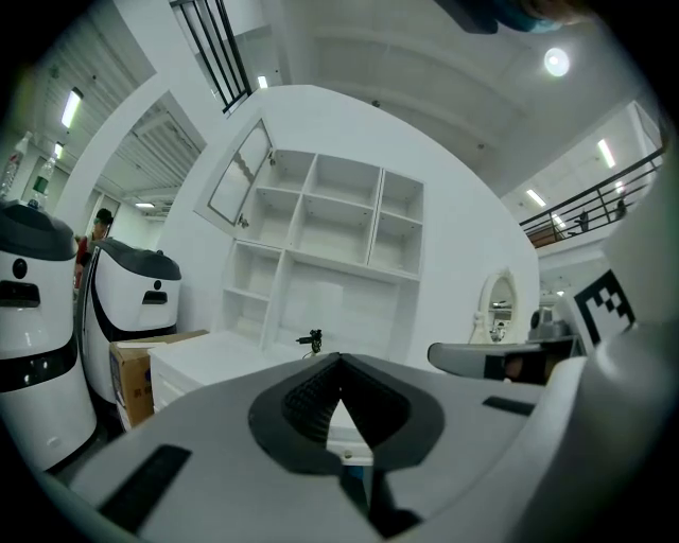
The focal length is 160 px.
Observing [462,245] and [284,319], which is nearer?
[284,319]

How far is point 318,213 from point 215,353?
33.89 inches

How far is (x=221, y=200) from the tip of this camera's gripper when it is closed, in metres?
0.721

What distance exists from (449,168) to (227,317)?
6.606 ft

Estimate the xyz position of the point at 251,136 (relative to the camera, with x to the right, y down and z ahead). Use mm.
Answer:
(-400, -635, 548)

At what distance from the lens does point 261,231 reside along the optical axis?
0.926m

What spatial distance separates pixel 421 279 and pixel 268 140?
3.555 feet

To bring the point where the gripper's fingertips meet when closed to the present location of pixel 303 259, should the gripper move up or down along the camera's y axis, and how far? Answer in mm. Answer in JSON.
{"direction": "up", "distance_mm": 130}

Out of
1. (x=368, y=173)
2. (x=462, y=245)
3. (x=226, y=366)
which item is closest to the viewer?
(x=226, y=366)

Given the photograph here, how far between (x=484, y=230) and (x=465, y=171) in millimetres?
624

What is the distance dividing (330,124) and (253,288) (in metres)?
1.492

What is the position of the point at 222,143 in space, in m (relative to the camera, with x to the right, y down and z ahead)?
(-1.030, -1.153, 0.990)

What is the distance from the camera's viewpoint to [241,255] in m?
0.754

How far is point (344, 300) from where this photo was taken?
0.913 meters

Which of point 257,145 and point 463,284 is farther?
point 463,284

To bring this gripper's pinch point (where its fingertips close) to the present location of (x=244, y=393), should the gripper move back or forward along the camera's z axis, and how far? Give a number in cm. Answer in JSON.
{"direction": "back", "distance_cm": 6.0}

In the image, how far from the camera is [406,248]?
895 mm

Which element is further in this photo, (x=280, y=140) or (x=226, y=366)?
(x=280, y=140)

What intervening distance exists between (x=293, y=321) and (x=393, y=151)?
148.7 cm

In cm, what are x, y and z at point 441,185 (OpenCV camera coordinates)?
(84.0, -72.7, 107.8)

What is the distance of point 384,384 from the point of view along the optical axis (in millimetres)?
61

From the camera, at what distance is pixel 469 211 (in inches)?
41.86

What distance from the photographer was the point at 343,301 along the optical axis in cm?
91.3

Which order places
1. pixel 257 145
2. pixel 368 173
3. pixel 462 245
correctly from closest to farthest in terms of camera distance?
1. pixel 257 145
2. pixel 368 173
3. pixel 462 245

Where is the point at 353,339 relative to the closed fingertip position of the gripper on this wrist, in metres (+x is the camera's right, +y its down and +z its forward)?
(0.078, 0.330, 0.774)

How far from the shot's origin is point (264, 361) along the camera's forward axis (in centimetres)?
57.3

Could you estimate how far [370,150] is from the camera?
1080 millimetres
